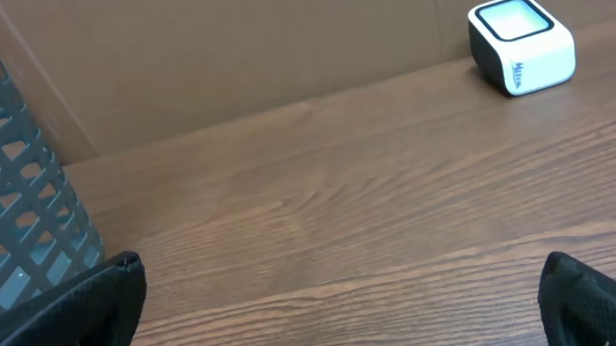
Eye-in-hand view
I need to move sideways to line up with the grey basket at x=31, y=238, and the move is 22 centimeters left.
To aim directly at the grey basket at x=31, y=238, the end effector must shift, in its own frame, down.
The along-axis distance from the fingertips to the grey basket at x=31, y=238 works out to 14 centimeters.
